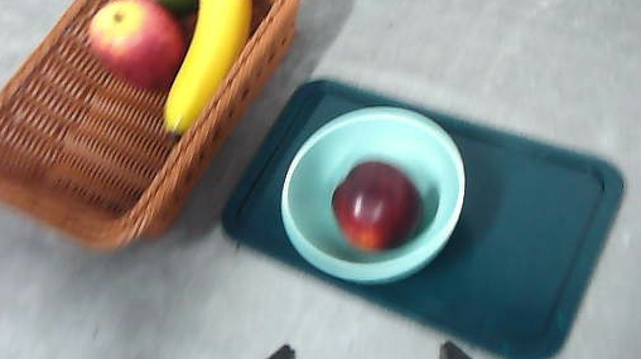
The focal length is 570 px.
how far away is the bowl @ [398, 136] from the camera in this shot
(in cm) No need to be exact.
40 centimetres.

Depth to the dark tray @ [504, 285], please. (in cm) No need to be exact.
38 centimetres.

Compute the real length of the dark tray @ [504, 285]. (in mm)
268 millimetres.

